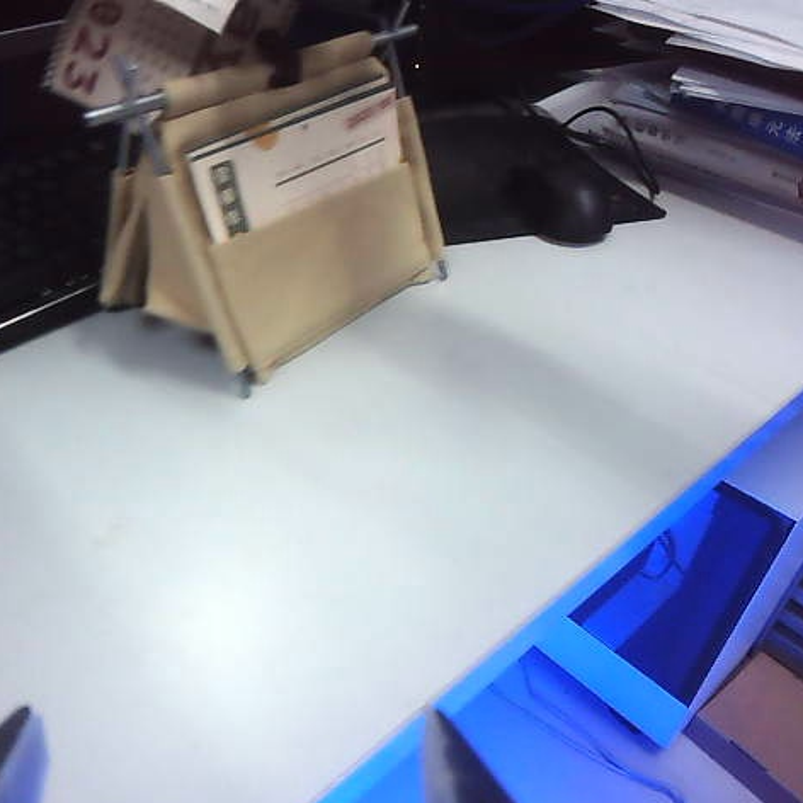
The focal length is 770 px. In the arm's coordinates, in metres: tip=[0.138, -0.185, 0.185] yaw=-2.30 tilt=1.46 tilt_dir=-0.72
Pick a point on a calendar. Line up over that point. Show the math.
Calendar: pixel (283, 187)
Spot straight below the gripper: below the picture
Gap right in the picture ≈ -0.010 m
Gap up in the picture ≈ 0.344 m
Picture right, in the arm's axes = (cos(yaw), sin(yaw)) = (cos(-2.30), sin(-2.30)) = (-0.666, -0.746)
Picture up, in the arm's axes = (-sin(yaw), cos(yaw)) = (0.746, -0.666)
Move = gap right * picture right + gap up * picture up = -0.010 * (-0.666, -0.746) + 0.344 * (0.746, -0.666) = (0.263, -0.222) m
Target = tip + move = (0.138, -0.185) + (0.263, -0.222) = (0.401, -0.407) m
Distance to move = sqrt(0.263^2 + (-0.222)^2) = 0.344 m
Lined up already (within 0.02 m)? 0.344 >= 0.02, so no
